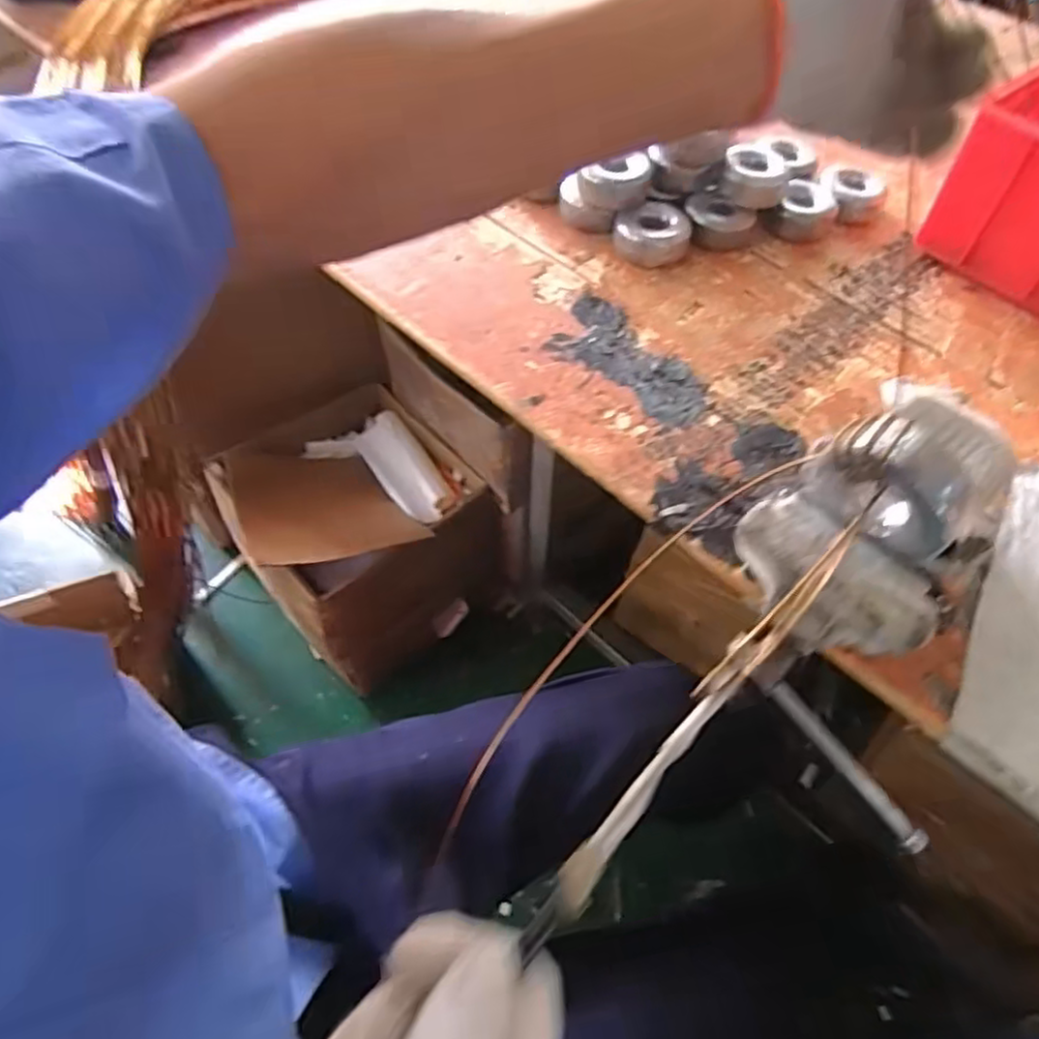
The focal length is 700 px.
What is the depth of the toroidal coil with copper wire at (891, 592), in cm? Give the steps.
Endpoints: (430, 883), (998, 431)
Physical span: about 33.3 cm
Span in pixels = sqrt((998 - 430)^2 + (883 - 431)^2) = 726 px
Depth = focal length * physical span / span in pixels = 700 * 33.3 / 726 = 32.1 cm
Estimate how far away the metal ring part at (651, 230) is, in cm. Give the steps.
Endpoints: (611, 233), (691, 233)
Physical span: about 8.0 cm
Span in pixels = 691 - 611 = 80 px
Depth = focal length * physical span / span in pixels = 700 * 8.0 / 80 = 70.0 cm
